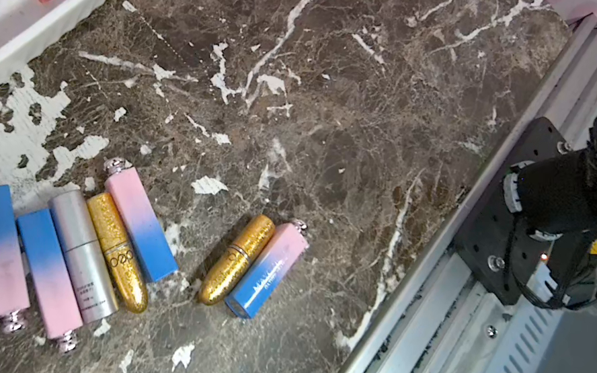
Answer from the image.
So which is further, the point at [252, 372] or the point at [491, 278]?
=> The point at [491, 278].
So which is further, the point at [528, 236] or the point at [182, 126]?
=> The point at [528, 236].
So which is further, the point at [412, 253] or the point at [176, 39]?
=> The point at [412, 253].
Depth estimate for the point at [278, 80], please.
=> 39 centimetres.
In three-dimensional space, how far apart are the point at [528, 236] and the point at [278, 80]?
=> 27 centimetres.
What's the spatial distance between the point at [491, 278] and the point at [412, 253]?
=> 7 centimetres.
